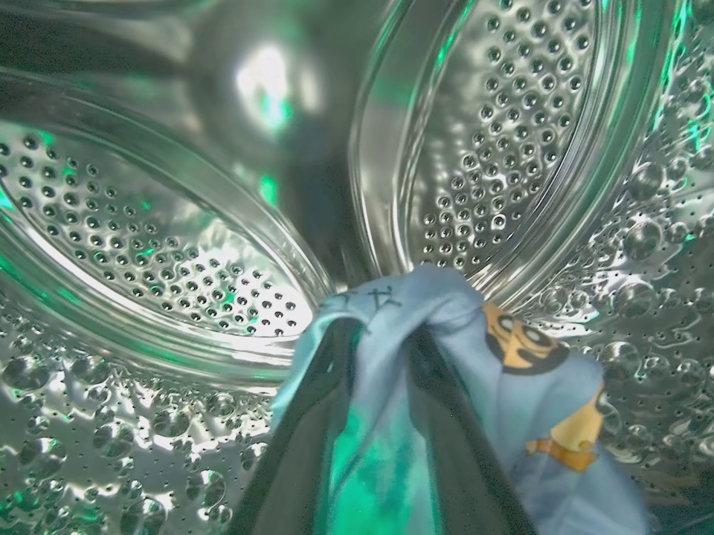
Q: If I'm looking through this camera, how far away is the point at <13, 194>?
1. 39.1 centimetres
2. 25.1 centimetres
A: 2
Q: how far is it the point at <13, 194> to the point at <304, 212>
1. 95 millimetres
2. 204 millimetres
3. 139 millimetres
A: 2
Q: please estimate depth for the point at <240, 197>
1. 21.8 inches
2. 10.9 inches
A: 2
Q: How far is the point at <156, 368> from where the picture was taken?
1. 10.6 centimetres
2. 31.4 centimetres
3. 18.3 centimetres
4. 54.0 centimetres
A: 2
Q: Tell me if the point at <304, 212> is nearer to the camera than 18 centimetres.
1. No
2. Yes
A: 1
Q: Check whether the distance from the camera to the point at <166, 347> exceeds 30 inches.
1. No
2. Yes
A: 1
